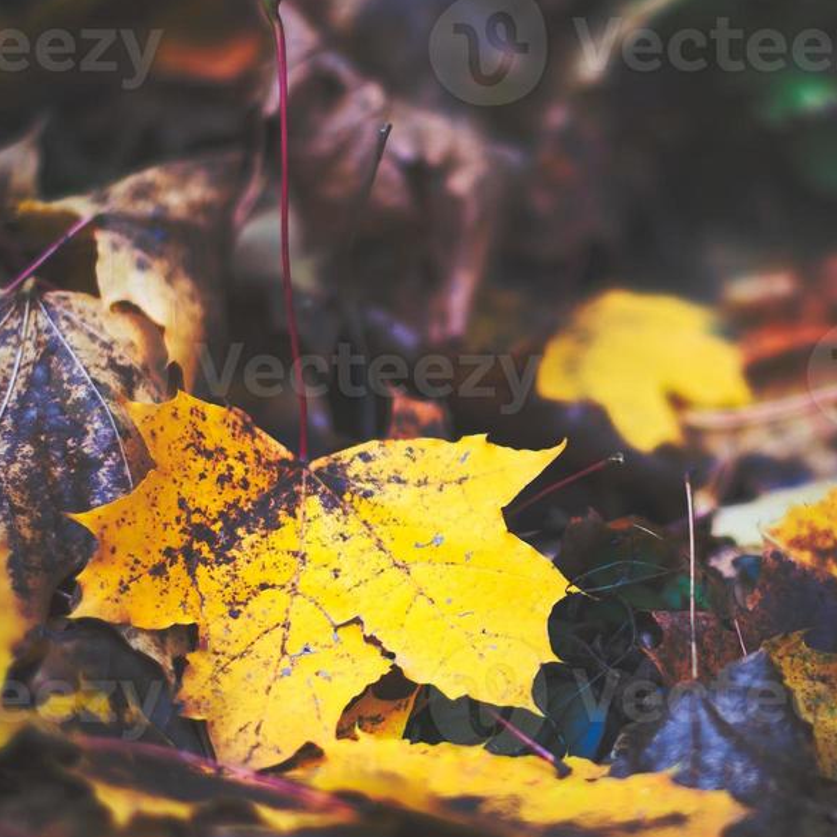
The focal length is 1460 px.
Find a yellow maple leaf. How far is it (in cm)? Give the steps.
Position in the image: (322, 571)
Edges: (100, 551), (564, 592)
Size in pixels = √((564 - 100)² + (592 - 551)²) = 466 px
Actual size ≈ 10.0 cm
Depth = focal length × actual size / size in pixels = 1460 × 10.0 / 466 = 31.3 cm
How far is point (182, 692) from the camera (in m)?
0.301
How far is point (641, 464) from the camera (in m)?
0.383
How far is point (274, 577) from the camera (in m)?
0.316
